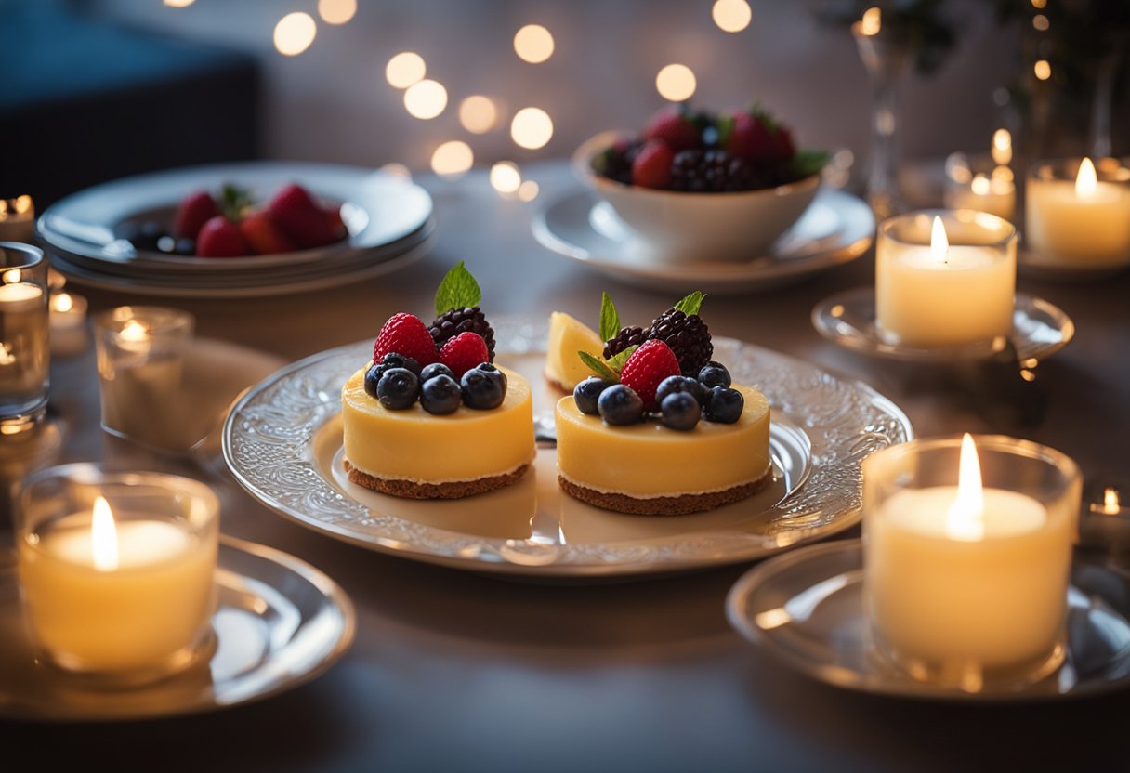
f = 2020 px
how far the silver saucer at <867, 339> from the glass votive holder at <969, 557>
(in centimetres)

28.7 cm

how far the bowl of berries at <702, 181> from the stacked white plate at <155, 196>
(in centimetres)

33.3 cm

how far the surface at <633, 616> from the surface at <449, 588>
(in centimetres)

7.4 cm

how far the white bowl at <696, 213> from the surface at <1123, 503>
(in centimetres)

31.7 cm

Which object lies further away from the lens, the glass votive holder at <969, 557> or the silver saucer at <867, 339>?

The silver saucer

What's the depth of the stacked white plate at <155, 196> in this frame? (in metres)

1.182 m

